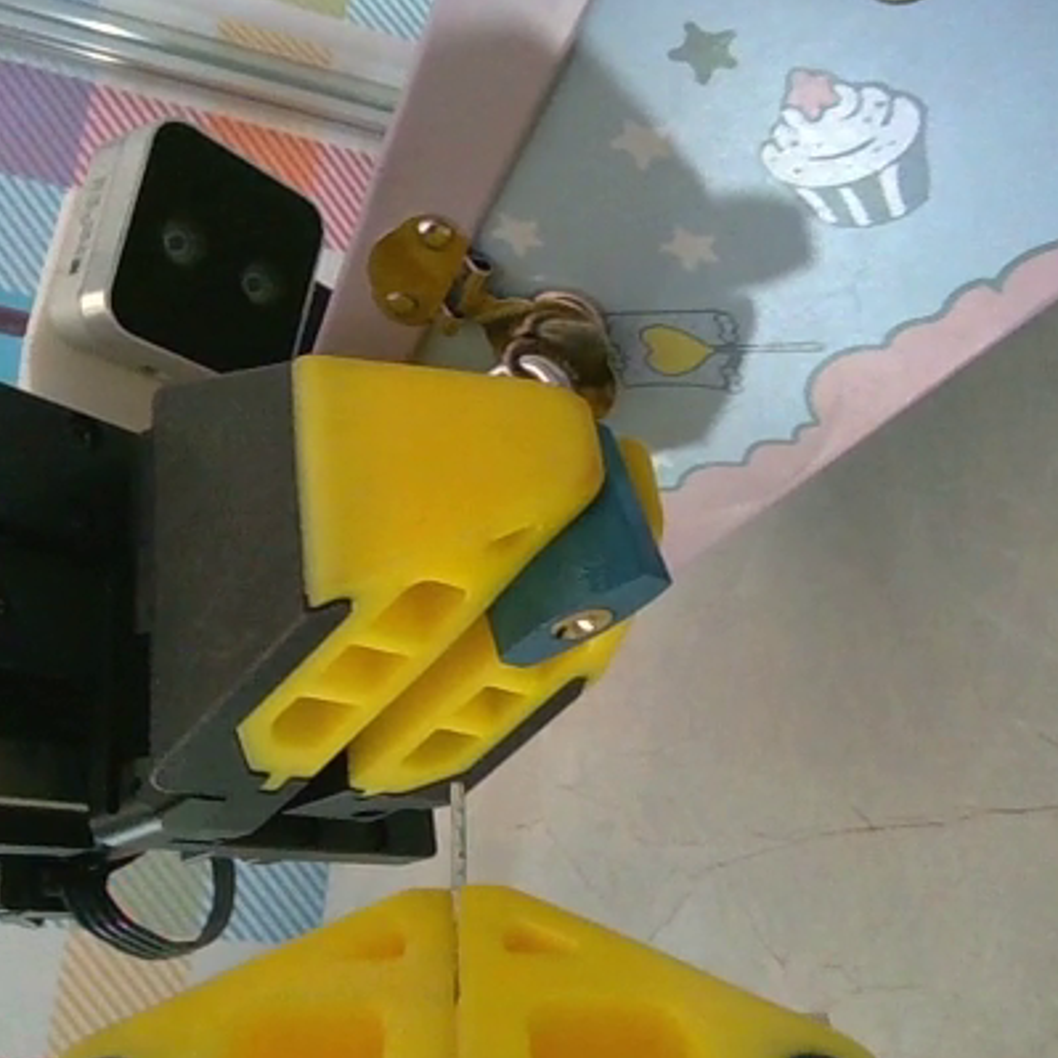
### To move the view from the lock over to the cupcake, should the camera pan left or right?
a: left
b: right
b

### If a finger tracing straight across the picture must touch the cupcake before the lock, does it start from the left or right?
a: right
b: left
a

